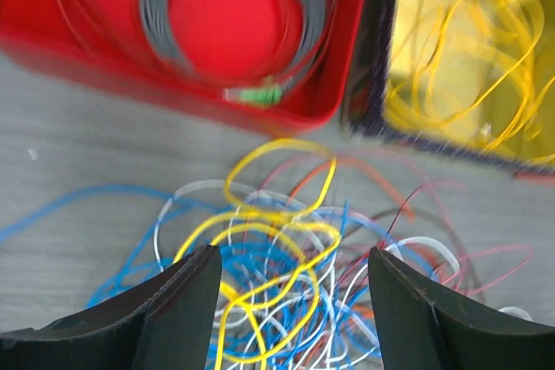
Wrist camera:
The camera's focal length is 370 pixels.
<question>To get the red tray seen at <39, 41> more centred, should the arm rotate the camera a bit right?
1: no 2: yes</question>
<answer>1</answer>
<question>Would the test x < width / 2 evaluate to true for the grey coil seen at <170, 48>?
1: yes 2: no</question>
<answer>1</answer>
